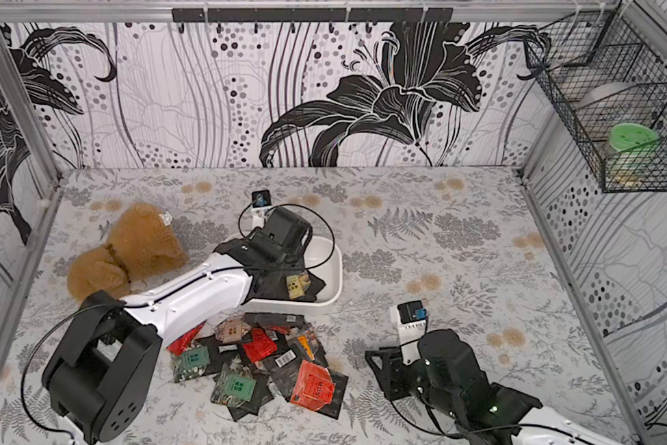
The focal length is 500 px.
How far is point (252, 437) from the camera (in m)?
0.84
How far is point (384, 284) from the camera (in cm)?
103.6
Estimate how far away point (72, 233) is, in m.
1.13
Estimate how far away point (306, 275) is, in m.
1.02
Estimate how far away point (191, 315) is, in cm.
57.3
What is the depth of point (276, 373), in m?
0.90
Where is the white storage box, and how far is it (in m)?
(323, 255), 1.077 m
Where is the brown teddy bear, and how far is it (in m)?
(143, 242), 0.969 m
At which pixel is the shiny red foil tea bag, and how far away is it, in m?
(184, 341), 0.931 m
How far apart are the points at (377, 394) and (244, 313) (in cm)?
28.9
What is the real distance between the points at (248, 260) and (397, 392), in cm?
32.1
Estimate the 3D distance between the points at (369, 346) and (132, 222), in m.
0.51
